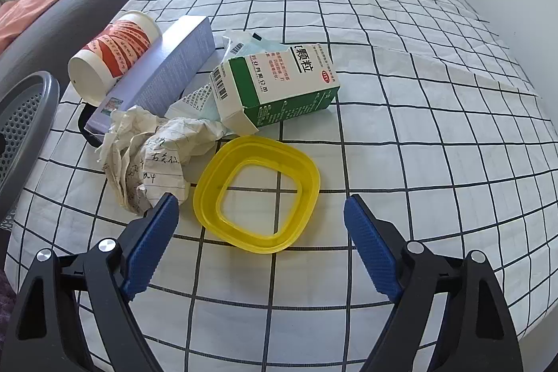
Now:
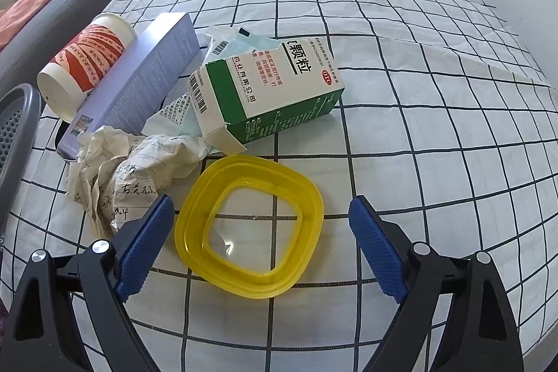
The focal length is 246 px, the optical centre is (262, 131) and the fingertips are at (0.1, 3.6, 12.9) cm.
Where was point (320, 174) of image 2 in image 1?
[318, 157]
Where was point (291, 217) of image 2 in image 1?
[292, 191]
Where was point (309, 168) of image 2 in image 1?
[308, 151]
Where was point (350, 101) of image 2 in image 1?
[345, 99]
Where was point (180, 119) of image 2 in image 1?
[201, 105]
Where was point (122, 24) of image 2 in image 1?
[149, 22]
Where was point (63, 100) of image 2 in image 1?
[92, 84]
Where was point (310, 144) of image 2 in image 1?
[309, 132]
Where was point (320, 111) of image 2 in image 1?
[319, 105]
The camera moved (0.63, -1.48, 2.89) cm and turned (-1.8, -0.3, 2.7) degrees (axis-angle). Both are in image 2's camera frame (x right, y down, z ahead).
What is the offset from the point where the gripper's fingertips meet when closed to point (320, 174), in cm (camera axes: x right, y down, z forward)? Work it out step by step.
Match in image 1: (318, 157)
Lens distortion: small
Without the rotation = (318, 157) rotated by (1.8, 0.3, -2.7) degrees = (320, 147)
Disparity in y = 147 - 174 = -27 px
Pixels from centre = 147 - 131 = 16 px
Depth = (focal length × move down - pixels from centre × move ahead) / disparity = (246 × (-1.48) - 16 × 2.89) / (-27) = (-364.08 - 46.24) / (-27) = -410.32 / (-27) = 15.2 cm
Right of the camera ≈ 3.8 cm
Down from the camera ≈ 2.8 cm
From the fingertips = (right, down, depth) - fingertips = (3.8, 2.8, 15.2) - (0.1, 3.6, 12.9) = (3.7, -0.8, 2.3) cm
Between the fingers? no
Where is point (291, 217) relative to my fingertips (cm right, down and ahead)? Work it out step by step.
Match in image 1: (292, 191)
Lens distortion: small
Without the rotation = (292, 191) rotated by (1.8, 0.3, -2.7) degrees = (296, 181)
Disparity in y = 181 - 217 = -36 px
Pixels from centre = 181 - 131 = 50 px
Depth = (focal length × move down - pixels from centre × move ahead) / disparity = (246 × (-1.48) - 50 × 2.89) / (-36) = (-364.08 - 144.5) / (-36) = -508.58 / (-36) = 14.1 cm
Right of the camera ≈ 1.8 cm
Down from the camera ≈ 5.2 cm
From the fingertips = (right, down, depth) - fingertips = (1.8, 5.2, 14.1) - (0.1, 3.6, 12.9) = (1.7, 1.6, 1.2) cm
Between the fingers? maybe
